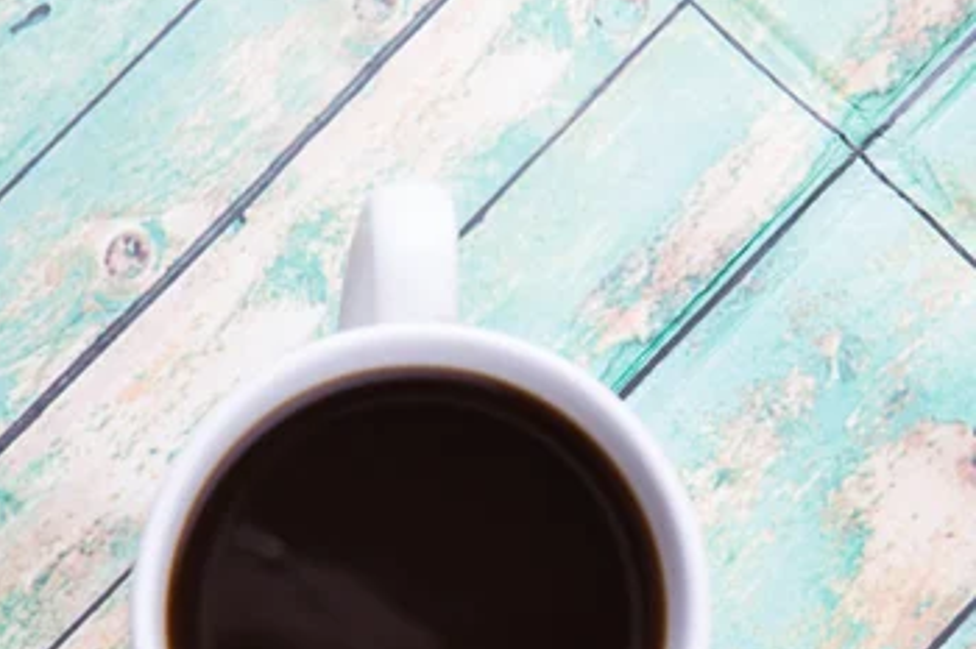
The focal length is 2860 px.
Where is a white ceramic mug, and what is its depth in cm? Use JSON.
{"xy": [361, 352], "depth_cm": 42.1}
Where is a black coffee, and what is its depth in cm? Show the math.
Position in the image: (416, 614)
Edges: (171, 647), (656, 580)
Span in the image = sqrt((656 - 171)^2 + (647 - 580)^2) = 490 px
Real span ≈ 7.6 cm
Distance from the camera = focal length * real span / span in the image = 2860 * 7.6 / 490 = 44.4 cm
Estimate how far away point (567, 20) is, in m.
0.531
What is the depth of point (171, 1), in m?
0.530
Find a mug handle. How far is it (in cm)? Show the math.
Position in the image: (402, 257)
Edges: (383, 321), (425, 185)
Span in the image = sqrt((425 - 383)^2 + (321 - 185)^2) = 142 px
Real span ≈ 2.1 cm
Distance from the camera = focal length * real span / span in the image = 2860 * 2.1 / 142 = 42.3 cm
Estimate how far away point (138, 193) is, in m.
0.526
